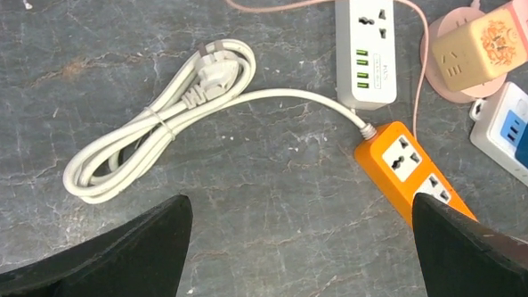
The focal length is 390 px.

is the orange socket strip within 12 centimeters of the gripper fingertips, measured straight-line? no
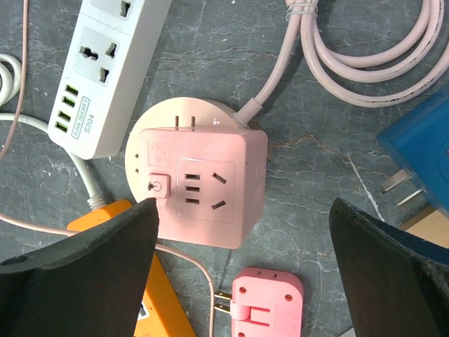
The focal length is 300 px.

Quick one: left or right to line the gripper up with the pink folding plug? right
